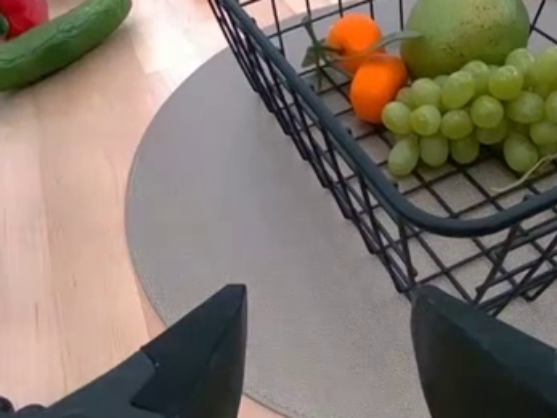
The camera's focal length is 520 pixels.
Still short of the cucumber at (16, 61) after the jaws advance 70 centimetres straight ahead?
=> no
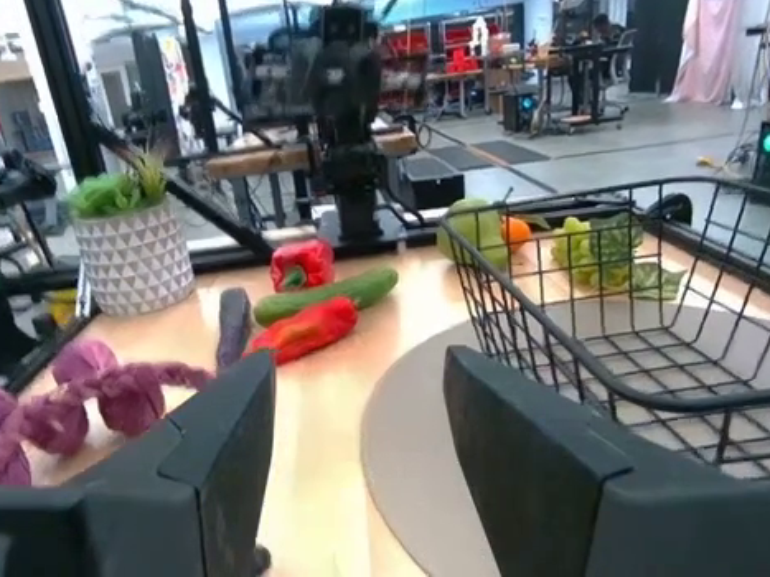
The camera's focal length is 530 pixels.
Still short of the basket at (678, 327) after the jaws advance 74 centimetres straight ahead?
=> no
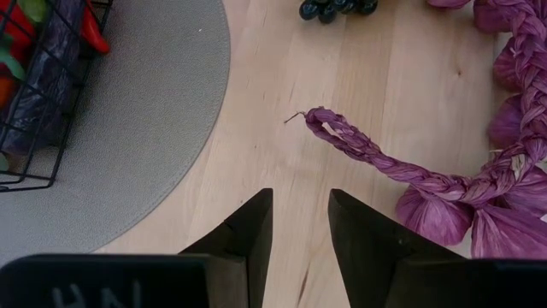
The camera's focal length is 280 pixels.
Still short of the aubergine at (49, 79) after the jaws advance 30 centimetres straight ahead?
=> no
